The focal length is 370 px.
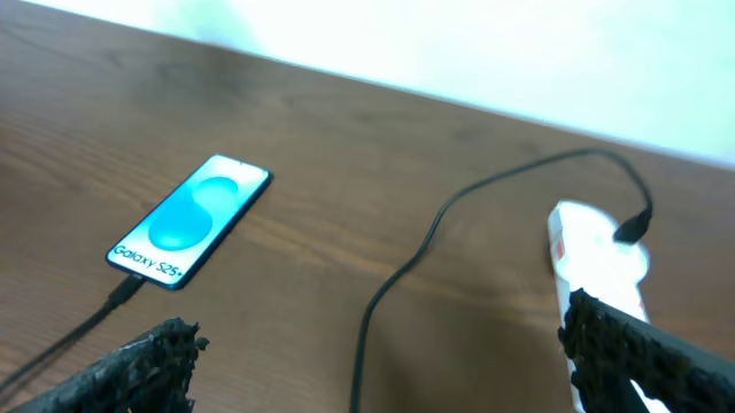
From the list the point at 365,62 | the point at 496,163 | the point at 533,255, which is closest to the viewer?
the point at 533,255

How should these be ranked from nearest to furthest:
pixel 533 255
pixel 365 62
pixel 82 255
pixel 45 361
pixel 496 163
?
pixel 45 361 → pixel 82 255 → pixel 533 255 → pixel 496 163 → pixel 365 62

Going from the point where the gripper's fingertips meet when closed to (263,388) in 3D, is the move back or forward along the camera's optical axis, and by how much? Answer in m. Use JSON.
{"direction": "forward", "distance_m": 0.169}

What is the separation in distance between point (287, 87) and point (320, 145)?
139mm

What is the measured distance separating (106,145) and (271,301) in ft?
0.914

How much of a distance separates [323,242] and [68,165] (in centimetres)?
28.3

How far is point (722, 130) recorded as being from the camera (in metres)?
0.506

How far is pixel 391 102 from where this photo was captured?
0.540 metres

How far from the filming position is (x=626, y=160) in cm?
51.0

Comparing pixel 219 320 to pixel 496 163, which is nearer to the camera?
pixel 219 320

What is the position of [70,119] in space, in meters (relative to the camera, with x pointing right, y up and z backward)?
(-0.347, 0.101, -0.436)

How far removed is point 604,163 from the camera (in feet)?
1.639

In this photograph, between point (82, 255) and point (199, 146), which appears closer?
point (82, 255)

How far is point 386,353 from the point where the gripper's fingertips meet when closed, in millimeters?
212

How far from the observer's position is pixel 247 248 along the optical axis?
1.123ft

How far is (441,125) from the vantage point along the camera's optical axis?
0.515 metres

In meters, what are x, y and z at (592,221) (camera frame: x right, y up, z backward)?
(0.230, -0.017, -0.373)

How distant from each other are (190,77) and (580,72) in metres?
0.542

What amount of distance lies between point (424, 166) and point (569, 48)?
0.835ft

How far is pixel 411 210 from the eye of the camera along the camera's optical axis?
398mm

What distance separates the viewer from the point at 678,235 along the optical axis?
1.376ft

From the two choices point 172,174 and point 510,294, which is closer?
point 510,294

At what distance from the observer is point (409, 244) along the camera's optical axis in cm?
36.6

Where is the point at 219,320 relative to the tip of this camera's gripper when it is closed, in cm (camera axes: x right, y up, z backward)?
(-11.4, -5.7, -19.8)

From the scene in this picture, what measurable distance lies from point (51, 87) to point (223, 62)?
0.719 feet

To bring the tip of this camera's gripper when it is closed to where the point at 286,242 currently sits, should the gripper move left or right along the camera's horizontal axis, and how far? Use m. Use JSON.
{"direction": "left", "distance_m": 0.073}

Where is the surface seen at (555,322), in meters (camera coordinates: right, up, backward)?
(0.168, -0.104, -0.325)
